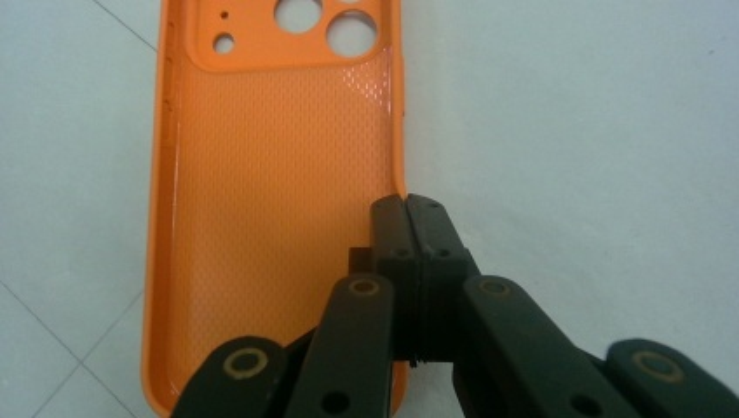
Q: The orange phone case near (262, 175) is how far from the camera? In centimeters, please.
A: 12 centimeters
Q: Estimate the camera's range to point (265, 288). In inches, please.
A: 4 inches
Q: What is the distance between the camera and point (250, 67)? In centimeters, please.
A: 13 centimeters
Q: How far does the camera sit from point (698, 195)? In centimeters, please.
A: 11 centimeters
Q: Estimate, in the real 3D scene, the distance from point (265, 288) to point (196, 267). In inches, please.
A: 1 inch
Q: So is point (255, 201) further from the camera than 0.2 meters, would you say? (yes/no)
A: No
